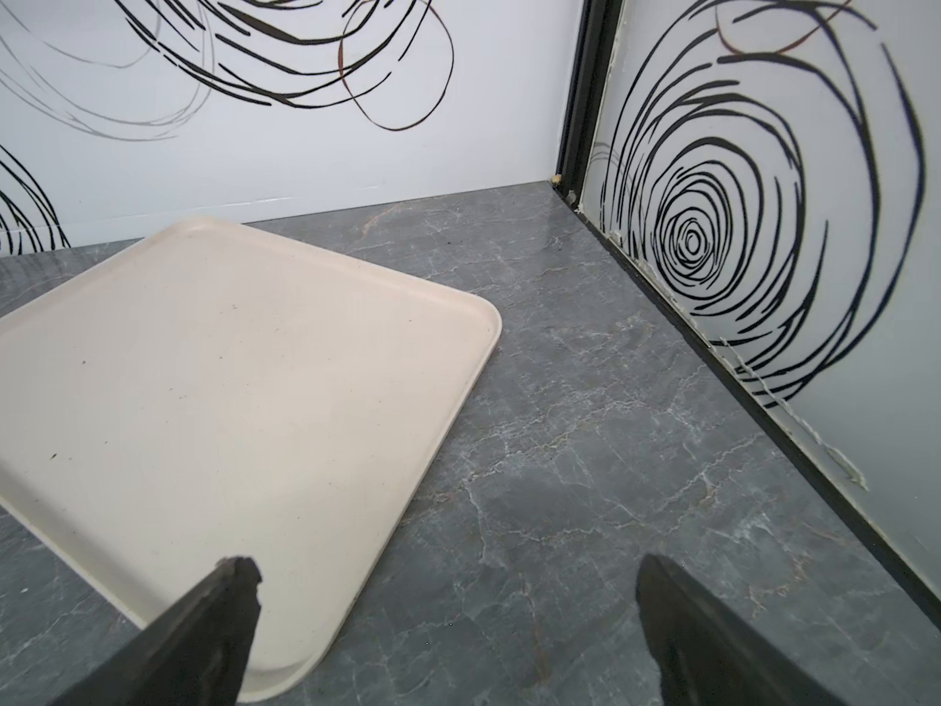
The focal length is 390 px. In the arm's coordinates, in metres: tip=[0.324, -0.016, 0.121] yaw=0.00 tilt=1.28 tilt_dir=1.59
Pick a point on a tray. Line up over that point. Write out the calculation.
Tray: at (203, 378)
Where the gripper would land: (455, 674)
Error right in the image ≈ -0.182 m
Error up in the image ≈ 0.166 m
Image right, in the arm's axes = (cos(yaw), sin(yaw)) = (cos(0.00), sin(0.00)) = (1.000, 0.000)
Image up, in the arm's axes = (-sin(yaw), cos(yaw)) = (0.000, 1.000)
Move = error right × image right + error up × image up = -0.182 × (1.000, 0.000) + 0.166 × (0.000, 1.000) = (-0.182, 0.166) m
New position = tip + move = (0.324, -0.016) + (-0.182, 0.166) = (0.142, 0.150) m
Length of the move = √((-0.182)² + 0.166²) = 0.246 m
Lined up before the move (within 0.02 m)? 0.246 ≥ 0.02, so no
